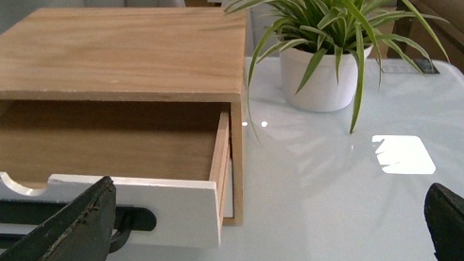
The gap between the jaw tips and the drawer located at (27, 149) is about 0.431 meters.
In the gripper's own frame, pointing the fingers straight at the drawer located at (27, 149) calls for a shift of 0.260 meters left and 0.194 meters down.
